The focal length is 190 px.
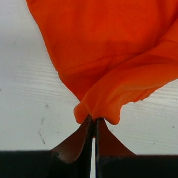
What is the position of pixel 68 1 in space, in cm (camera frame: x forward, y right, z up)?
(20.7, -2.2, 9.5)

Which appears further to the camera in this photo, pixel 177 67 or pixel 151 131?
pixel 151 131

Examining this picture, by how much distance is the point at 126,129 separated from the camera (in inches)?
9.95

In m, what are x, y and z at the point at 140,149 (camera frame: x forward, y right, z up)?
(0.260, 0.075, -0.088)

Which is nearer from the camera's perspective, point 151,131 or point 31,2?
point 31,2

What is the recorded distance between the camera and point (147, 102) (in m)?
0.240

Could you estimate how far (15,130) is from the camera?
26.2 cm

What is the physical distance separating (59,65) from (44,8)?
6.4 cm

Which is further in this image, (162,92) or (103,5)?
(162,92)

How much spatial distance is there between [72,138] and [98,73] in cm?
13.6

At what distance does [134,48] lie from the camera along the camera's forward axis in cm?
21.7

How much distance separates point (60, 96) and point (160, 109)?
0.132 m

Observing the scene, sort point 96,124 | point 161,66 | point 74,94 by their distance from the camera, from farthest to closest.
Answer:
point 74,94, point 161,66, point 96,124

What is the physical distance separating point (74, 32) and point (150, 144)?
0.599 feet

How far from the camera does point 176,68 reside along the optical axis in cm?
20.7

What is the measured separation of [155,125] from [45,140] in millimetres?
156

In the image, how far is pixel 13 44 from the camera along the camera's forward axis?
22.9cm

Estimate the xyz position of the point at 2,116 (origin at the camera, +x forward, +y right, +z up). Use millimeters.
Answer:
(257, -115, -37)

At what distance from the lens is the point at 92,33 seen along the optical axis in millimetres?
214

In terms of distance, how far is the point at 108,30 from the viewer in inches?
8.38

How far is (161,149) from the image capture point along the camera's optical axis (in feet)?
0.848

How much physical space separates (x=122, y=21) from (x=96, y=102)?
0.109 m

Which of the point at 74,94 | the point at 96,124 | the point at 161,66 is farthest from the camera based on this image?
the point at 74,94
